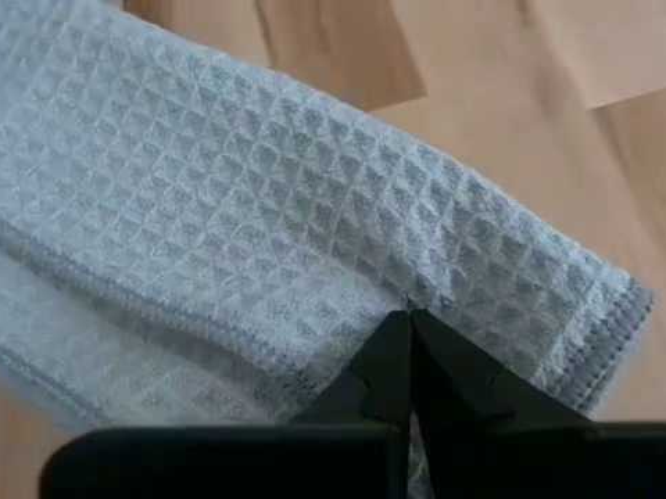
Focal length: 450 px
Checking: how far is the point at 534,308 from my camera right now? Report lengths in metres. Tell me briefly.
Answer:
Along the camera's viewing axis, the point at 534,308 is 0.100 m out.
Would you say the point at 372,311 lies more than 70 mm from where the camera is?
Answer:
Yep
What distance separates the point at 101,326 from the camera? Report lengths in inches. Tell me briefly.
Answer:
The distance between the lens and the point at 101,326 is 4.6 in.
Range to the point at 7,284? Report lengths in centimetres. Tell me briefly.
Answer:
The z-distance from the camera to the point at 7,284 is 12.2 cm.
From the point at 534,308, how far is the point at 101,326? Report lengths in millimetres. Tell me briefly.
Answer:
Taking depth into account, the point at 534,308 and the point at 101,326 are 104 mm apart.
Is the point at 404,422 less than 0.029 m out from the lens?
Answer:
Nope
